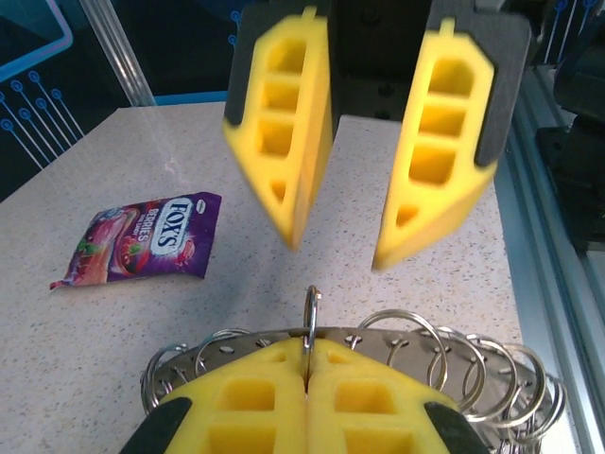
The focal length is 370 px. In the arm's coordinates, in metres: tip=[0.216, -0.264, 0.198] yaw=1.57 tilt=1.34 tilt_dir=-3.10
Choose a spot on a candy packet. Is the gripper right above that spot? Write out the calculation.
Candy packet: at (156, 236)
Spot straight below the gripper: below the image
Error right in the image ≈ -0.191 m
Error up in the image ≈ 0.240 m
Image right, in the arm's axes = (cos(yaw), sin(yaw)) = (cos(1.57), sin(1.57)) = (0.001, 1.000)
Image up, in the arm's axes = (-sin(yaw), cos(yaw)) = (-1.000, 0.001)
Move = error right × image right + error up × image up = -0.191 × (0.001, 1.000) + 0.240 × (-1.000, 0.001) = (-0.240, -0.191) m
New position = tip + move = (0.216, -0.264) + (-0.240, -0.191) = (-0.024, -0.455) m
Length of the move = √((-0.240)² + (-0.191)²) = 0.307 m
Lined up (within 0.02 m)? 0.307 ≥ 0.02, so no
